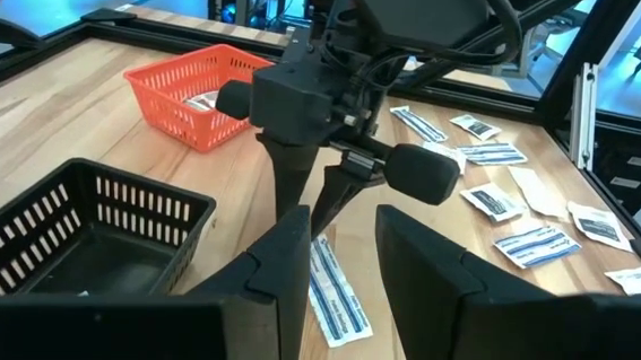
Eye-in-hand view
Query: Is the thin white packet @ (x=597, y=224) farther from the right or left edge of the photo?
Result: left
Query: If this photo were rotated a quarter turn anticlockwise, which part would the orange basket @ (x=170, y=81) end up in, bottom or top?
Result: bottom
